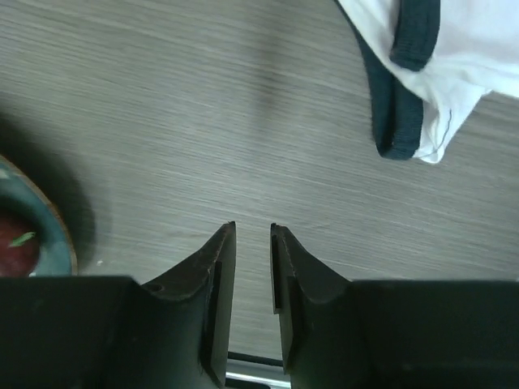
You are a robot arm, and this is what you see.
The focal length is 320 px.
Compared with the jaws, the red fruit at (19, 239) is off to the left.
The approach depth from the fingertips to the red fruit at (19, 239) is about 2.5 centimeters.
